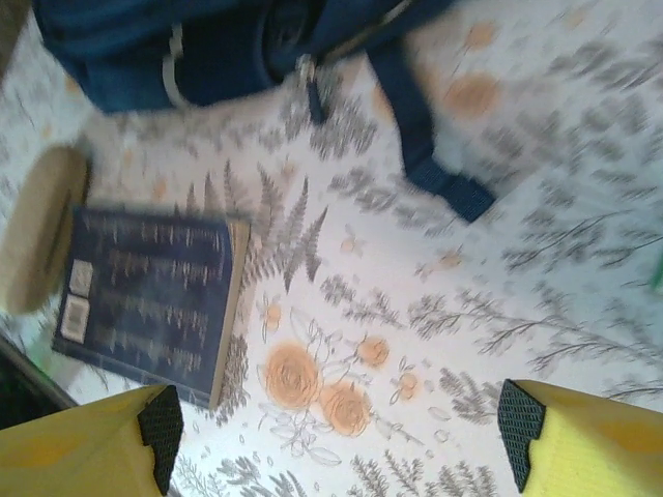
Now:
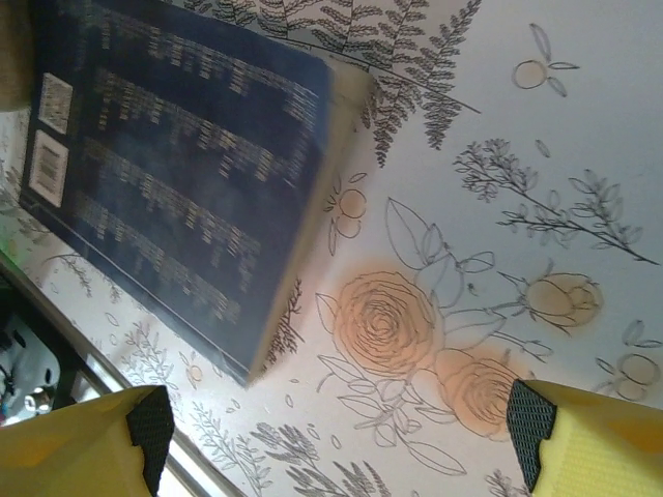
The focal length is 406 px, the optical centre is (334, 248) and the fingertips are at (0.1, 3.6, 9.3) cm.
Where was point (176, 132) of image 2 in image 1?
[158, 272]
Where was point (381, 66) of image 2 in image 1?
[285, 242]
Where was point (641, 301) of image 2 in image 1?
[404, 346]
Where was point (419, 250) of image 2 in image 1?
[307, 333]
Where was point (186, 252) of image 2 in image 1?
[167, 337]
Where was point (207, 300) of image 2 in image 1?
[182, 361]
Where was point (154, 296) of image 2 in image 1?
[149, 373]
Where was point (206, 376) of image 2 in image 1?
[188, 433]
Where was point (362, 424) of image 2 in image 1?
[284, 443]
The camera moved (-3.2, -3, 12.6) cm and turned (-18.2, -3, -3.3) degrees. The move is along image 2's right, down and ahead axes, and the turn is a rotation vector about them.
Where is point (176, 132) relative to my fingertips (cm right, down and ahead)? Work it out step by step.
Match in image 1: (158, 272)
Lens distortion: small
Without the rotation = (158, 272) rotated by (18.2, 3, 3.3) degrees = (180, 132)
Parallax in x = 180 - 176 = 4 px, too small to triangulate
Estimated depth ~ 16.7 cm
Right of the camera = (x - centre x) * depth / focal length = (176 - 334) * 16.7 / 406 = -6.5 cm
Down from the camera = (y - centre y) * depth / focal length = (132 - 248) * 16.7 / 406 = -4.8 cm
Offset = (right, down, depth) - fingertips = (-6.5, -4.8, 16.7) - (0.1, 3.6, 9.3) = (-6.6, -8.4, 7.4) cm
If I closed now, would that point be between the fingertips? no
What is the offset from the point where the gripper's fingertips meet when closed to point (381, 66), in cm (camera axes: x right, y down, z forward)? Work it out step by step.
Match in image 1: (285, 242)
Lens distortion: small
Without the rotation = (285, 242) rotated by (18.2, 3, 3.3) degrees = (309, 106)
Parallax in x = 309 - 381 = -72 px
Pixels from centre = 309 - 334 = -25 px
Depth = (focal length * move right - pixels from centre * move ahead) / parallax = (406 * (-3.2) - (-25) * 12.6) / (-72) = (-1299.2 - (-315)) / (-72) = -984.2 / (-72) = 13.7 cm
Right of the camera = (x - centre x) * depth / focal length = (381 - 334) * 13.7 / 406 = 1.6 cm
Down from the camera = (y - centre y) * depth / focal length = (66 - 248) * 13.7 / 406 = -6.1 cm
Offset = (right, down, depth) - fingertips = (1.6, -6.1, 13.7) - (0.1, 3.6, 9.3) = (1.5, -9.7, 4.4) cm
If I closed now, would that point be between the fingertips? no
